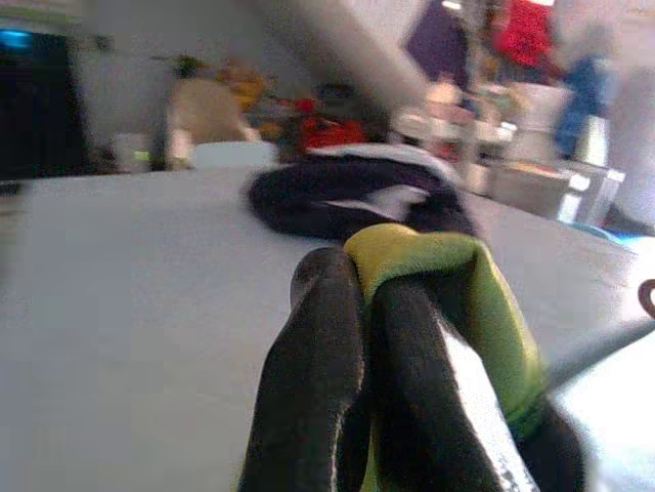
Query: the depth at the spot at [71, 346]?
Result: about 29.1 cm
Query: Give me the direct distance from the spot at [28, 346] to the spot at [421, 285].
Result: about 31.7 cm
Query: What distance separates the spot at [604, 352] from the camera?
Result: about 35.2 cm
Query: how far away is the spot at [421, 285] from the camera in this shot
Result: about 7.5 cm
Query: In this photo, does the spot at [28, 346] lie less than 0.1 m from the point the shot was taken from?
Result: no
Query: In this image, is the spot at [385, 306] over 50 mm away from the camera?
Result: yes
